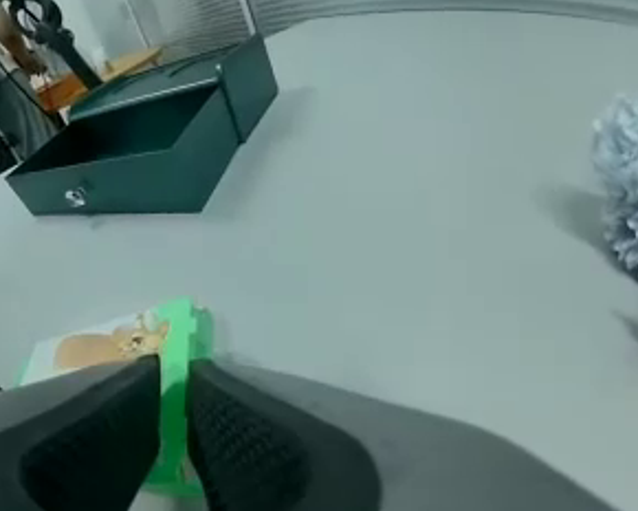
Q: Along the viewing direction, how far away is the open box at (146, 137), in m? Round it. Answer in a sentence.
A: The open box at (146, 137) sits 0.34 m from the camera.
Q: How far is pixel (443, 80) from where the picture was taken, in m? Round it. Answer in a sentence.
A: Along the camera's viewing axis, pixel (443, 80) is 0.35 m out.
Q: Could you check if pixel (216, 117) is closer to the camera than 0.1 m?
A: No
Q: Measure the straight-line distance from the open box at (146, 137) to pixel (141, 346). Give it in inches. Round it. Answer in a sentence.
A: In the real scene, the open box at (146, 137) and pixel (141, 346) are separated by 12 in, point to point.
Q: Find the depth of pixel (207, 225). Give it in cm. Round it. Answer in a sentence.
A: The camera is separated from pixel (207, 225) by 23 cm.
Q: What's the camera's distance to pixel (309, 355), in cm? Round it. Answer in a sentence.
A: The estimated depth of pixel (309, 355) from the camera is 15 cm.
